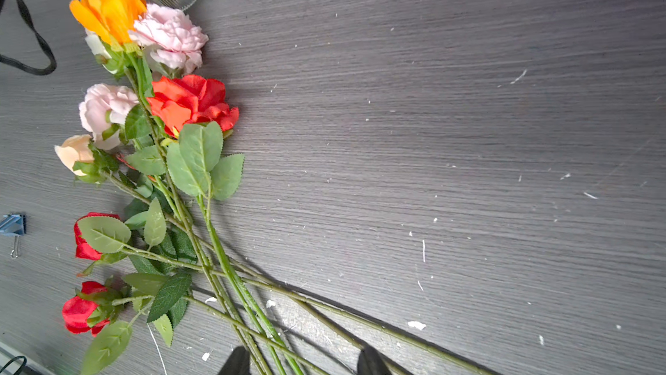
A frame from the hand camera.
The red rose near (187, 100) lies to the gripper's left.
